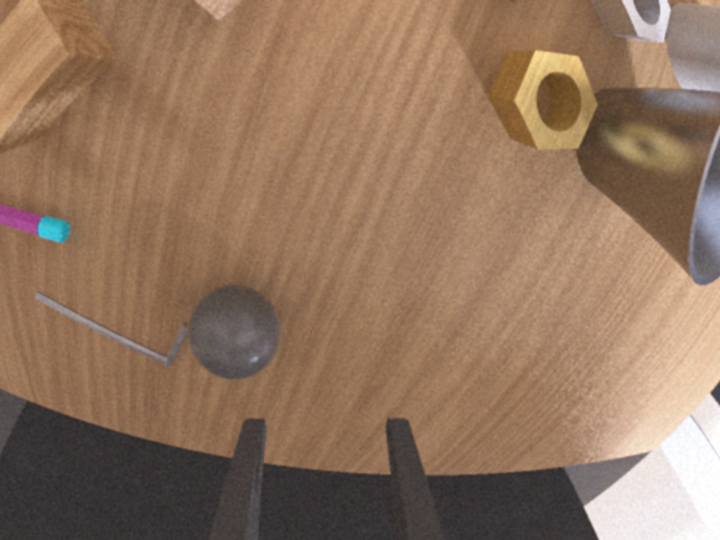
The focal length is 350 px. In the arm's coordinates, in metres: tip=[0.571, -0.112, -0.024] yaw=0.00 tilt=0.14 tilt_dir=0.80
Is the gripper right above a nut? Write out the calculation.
Nut: pixel (564, 99)
Spot straight below the gripper: (312, 309)
Error right in the picture ≈ 0.105 m
Error up in the picture ≈ 0.107 m
Picture right, in the arm's axes = (cos(yaw), sin(yaw)) = (cos(0.00), sin(0.00)) = (1.000, 0.000)
Picture up, in the arm's axes = (-sin(yaw), cos(yaw)) = (0.000, 1.000)
Move = error right * picture right + error up * picture up = 0.105 * (1.000, 0.000) + 0.107 * (0.000, 1.000) = (0.105, 0.107) m
New position = tip + move = (0.571, -0.112) + (0.105, 0.107) = (0.676, -0.005) m
Length of the move = sqrt(0.105^2 + 0.107^2) = 0.150 m
Lined up (within 0.02 m)? 0.150 >= 0.02, so no
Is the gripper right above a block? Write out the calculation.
Block: pixel (30, 73)
Spot straight below the gripper: (312, 309)
Error right in the picture ≈ -0.087 m
Error up in the picture ≈ 0.118 m
Picture right, in the arm's axes = (cos(yaw), sin(yaw)) = (cos(0.00), sin(0.00)) = (1.000, 0.000)
Picture up, in the arm's axes = (-sin(yaw), cos(yaw)) = (0.000, 1.000)
Move = error right * picture right + error up * picture up = -0.087 * (1.000, 0.000) + 0.118 * (0.000, 1.000) = (-0.087, 0.118) m
New position = tip + move = (0.571, -0.112) + (-0.087, 0.118) = (0.484, 0.006) m
Length of the move = sqrt((-0.087)^2 + 0.118^2) = 0.147 m
Lined up (within 0.02 m)? 0.147 >= 0.02, so no
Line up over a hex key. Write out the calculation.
Hex key: pixel (117, 336)
Spot straight below the gripper: (312, 309)
Error right in the picture ≈ -0.102 m
Error up in the picture ≈ -0.009 m
Picture right, in the arm's axes = (cos(yaw), sin(yaw)) = (cos(0.00), sin(0.00)) = (1.000, 0.000)
Picture up, in the arm's axes = (-sin(yaw), cos(yaw)) = (0.000, 1.000)
Move = error right * picture right + error up * picture up = -0.102 * (1.000, 0.000) + (-0.009) * (0.000, 1.000) = (-0.102, -0.009) m
New position = tip + move = (0.571, -0.112) + (-0.102, -0.009) = (0.469, -0.121) m
Length of the move = sqrt((-0.102)^2 + (-0.009)^2) = 0.102 m
Lined up to begin with (within 0.02 m)? 0.102 >= 0.02, so no
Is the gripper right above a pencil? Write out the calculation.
Pencil: pixel (4, 214)
Spot straight below the gripper: (312, 309)
Error right in the picture ≈ -0.141 m
Error up in the picture ≈ 0.067 m
Picture right, in the arm's axes = (cos(yaw), sin(yaw)) = (cos(0.00), sin(0.00)) = (1.000, 0.000)
Picture up, in the arm's axes = (-sin(yaw), cos(yaw)) = (0.000, 1.000)
Move = error right * picture right + error up * picture up = -0.141 * (1.000, 0.000) + 0.067 * (0.000, 1.000) = (-0.141, 0.067) m
New position = tip + move = (0.571, -0.112) + (-0.141, 0.067) = (0.430, -0.045) m
Length of the move = sqrt((-0.141)^2 + 0.067^2) = 0.156 m
Lined up (within 0.02 m)? 0.156 >= 0.02, so no
